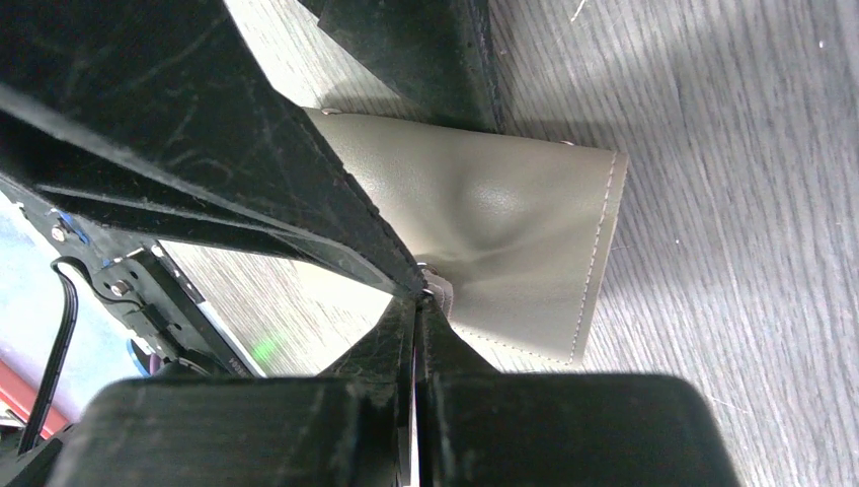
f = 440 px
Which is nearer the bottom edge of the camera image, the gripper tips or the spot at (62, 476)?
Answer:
the spot at (62, 476)
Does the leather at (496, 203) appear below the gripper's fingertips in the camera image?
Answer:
no
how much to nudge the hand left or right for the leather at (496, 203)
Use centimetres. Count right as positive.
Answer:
2.3
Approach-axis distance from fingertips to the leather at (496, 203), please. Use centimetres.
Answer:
0.6
